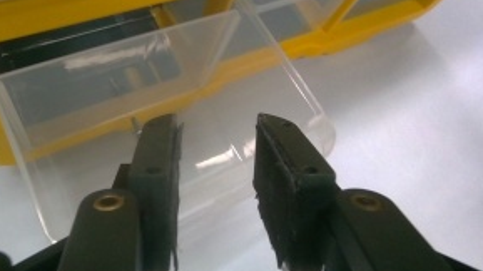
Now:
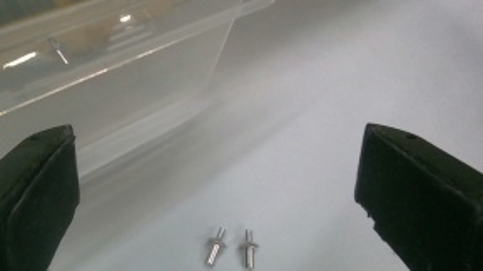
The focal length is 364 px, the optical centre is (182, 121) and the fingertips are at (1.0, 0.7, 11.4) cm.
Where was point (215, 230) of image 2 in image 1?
out of view
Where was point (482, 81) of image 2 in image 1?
out of view
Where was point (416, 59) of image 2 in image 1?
[428, 148]
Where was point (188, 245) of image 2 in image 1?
out of view
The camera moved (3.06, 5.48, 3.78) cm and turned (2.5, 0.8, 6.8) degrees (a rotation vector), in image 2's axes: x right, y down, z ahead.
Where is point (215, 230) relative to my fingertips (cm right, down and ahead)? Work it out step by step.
In image 1: out of view, so can't triangulate
Estimated depth ≈ 17.3 cm
Right of the camera = (x - centre x) * depth / focal length = (215 - 182) * 17.3 / 364 = 1.6 cm
Down from the camera = (y - centre y) * depth / focal length = (230 - 121) * 17.3 / 364 = 5.2 cm
From the fingertips = (right, down, depth) - fingertips = (1.6, 5.2, 17.3) - (1.0, 0.7, 11.4) = (0.6, 4.5, 5.9) cm
Between the fingers? no
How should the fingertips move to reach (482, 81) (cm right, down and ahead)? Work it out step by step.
In image 1: out of view, so can't triangulate
Estimated depth ≈ 25.5 cm
Right of the camera ≈ 21.3 cm
Down from the camera ≈ -2.9 cm
From the fingertips = (right, down, depth) - fingertips = (21.3, -2.9, 25.5) - (1.0, 0.7, 11.4) = (20.3, -3.6, 14.1) cm
Between the fingers? no
